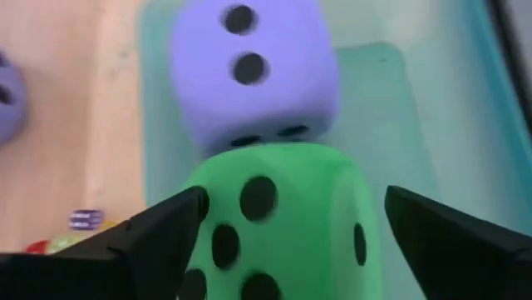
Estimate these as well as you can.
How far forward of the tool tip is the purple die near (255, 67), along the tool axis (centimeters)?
Looking down the gripper's axis, the fingertips are behind the purple die near (255, 67) by 3.3cm.
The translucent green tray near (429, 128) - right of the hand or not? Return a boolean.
true
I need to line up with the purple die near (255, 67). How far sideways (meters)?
The left/right displacement of the purple die near (255, 67) relative to the tool tip is 0.016m to the left.
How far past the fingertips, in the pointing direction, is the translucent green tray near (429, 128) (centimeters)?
Counting only the direction the gripper points, the translucent green tray near (429, 128) is ahead of the jaw tips by 9.2cm.
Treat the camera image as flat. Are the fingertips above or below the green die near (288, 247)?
The fingertips appear above the green die near (288, 247) in the camera image.
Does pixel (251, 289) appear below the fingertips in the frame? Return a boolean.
True.
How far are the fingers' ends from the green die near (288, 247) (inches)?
The green die near (288, 247) is located 0.9in from the end effector's fingertips.
